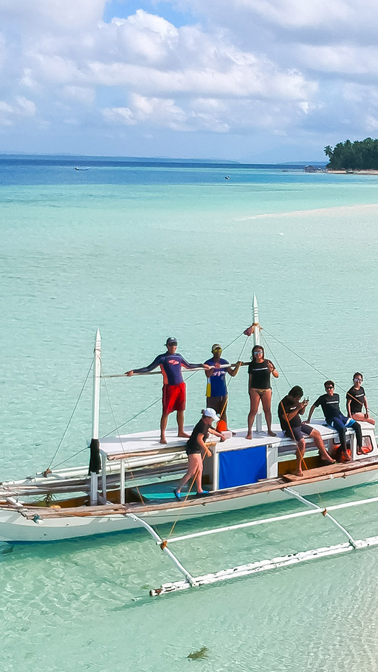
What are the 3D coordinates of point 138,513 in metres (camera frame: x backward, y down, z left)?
(-11.49, 2.43, 0.69)

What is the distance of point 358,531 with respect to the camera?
12638 millimetres

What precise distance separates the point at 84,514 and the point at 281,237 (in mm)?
44314

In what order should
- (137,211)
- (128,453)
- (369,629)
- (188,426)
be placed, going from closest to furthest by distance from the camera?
(369,629) → (128,453) → (188,426) → (137,211)

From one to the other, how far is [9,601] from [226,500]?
3.27 metres

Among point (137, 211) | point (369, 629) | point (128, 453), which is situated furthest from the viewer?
point (137, 211)

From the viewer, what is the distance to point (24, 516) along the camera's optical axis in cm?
1125

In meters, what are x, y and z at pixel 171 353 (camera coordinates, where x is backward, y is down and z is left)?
(-13.76, 0.30, 0.29)

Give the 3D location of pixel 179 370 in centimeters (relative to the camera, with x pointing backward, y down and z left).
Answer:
(-1357, 57, 15)

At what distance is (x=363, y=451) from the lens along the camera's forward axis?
540 inches

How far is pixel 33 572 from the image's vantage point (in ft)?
37.8

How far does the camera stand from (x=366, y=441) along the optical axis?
1378cm

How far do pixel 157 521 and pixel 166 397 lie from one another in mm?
2351

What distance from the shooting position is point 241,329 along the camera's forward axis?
26490mm

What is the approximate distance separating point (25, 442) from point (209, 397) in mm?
4537

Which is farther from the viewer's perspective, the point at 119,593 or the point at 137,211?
the point at 137,211

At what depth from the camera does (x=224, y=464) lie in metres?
12.3

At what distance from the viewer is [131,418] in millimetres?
18193

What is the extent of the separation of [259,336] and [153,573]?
1206cm

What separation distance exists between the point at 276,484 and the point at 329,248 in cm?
3760

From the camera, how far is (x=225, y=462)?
40.4ft

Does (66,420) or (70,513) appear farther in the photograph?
(66,420)

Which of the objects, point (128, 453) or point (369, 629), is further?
point (128, 453)
